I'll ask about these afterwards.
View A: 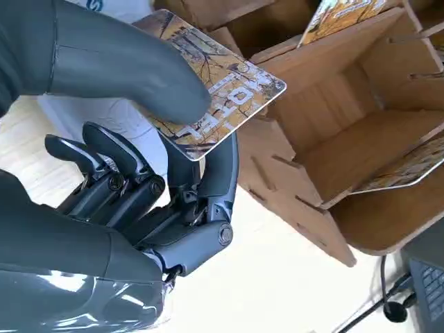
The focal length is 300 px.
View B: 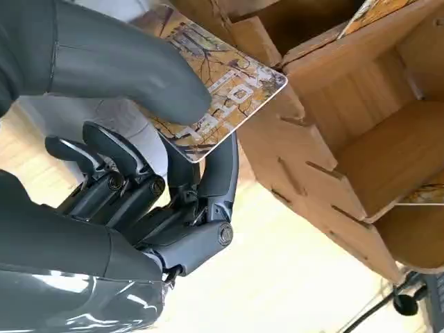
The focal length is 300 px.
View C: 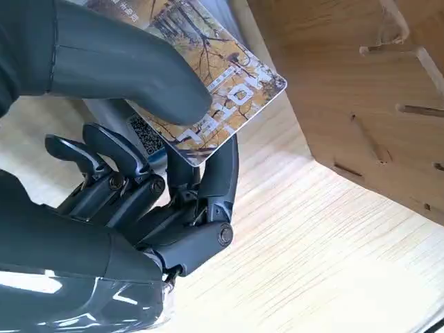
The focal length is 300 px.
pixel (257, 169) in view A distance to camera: 19.6 centimeters
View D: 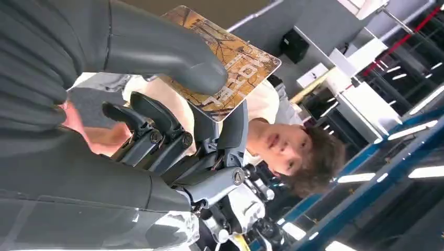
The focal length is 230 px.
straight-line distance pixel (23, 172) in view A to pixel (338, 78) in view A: 23.5 centimeters
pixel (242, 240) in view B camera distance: 27.5 centimeters
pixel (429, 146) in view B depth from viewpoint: 16.3 centimeters
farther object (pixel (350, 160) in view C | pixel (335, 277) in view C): pixel (335, 277) in view C
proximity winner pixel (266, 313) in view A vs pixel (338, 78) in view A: pixel (338, 78) in view A
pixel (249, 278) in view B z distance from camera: 29.8 centimeters
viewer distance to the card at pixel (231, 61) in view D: 12.2 centimeters
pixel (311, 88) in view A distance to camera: 21.4 centimeters
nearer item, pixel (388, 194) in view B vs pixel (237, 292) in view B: pixel (388, 194) in view B
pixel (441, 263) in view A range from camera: 35.9 centimeters
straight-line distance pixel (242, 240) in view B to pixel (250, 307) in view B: 9.2 centimeters
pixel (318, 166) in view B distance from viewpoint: 14.0 centimeters
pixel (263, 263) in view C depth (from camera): 24.5 centimeters
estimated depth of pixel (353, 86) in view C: 13.2 centimeters
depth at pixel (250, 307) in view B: 31.5 centimeters
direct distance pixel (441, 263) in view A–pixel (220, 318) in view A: 26.2 centimeters
